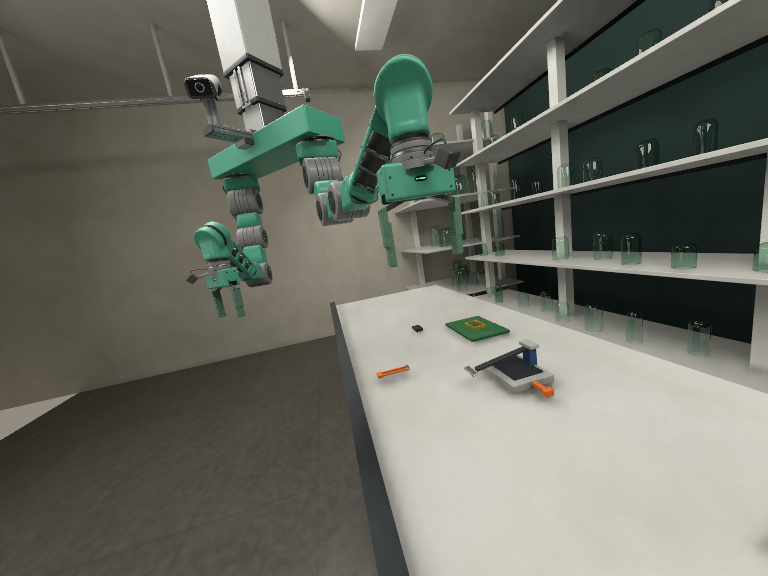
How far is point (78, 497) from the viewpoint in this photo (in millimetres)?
1593

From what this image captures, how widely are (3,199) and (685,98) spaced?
6029 millimetres

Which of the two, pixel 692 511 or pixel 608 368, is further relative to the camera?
pixel 608 368

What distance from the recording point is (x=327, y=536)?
1157 millimetres

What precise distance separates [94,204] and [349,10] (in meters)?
3.154

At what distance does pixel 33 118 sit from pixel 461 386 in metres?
4.579

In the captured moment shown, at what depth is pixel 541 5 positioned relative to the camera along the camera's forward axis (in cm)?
250.0

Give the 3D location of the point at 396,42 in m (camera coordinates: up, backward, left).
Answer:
(2.350, -2.674, -0.120)

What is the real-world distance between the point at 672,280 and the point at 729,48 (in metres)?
1.734

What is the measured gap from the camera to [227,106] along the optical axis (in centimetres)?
307.6

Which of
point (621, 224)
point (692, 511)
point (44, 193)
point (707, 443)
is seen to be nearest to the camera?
point (692, 511)

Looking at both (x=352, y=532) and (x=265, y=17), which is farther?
(x=352, y=532)

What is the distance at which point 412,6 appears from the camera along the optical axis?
2277mm

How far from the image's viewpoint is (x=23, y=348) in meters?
2.980

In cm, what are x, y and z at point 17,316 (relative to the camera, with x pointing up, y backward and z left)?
(-29.9, -292.9, 384.3)

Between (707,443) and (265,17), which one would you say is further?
(265,17)

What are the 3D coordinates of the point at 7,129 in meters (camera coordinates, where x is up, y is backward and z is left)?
(1.534, -2.703, 3.643)

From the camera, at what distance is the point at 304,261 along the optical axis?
3.491 meters

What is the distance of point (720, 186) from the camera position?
194.3cm

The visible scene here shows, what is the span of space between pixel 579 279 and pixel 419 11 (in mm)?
3050

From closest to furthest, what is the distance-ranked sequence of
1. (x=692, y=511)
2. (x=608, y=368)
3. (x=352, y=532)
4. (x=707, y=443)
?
(x=692, y=511)
(x=707, y=443)
(x=608, y=368)
(x=352, y=532)

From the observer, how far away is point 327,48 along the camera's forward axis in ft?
8.536

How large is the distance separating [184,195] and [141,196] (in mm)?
414
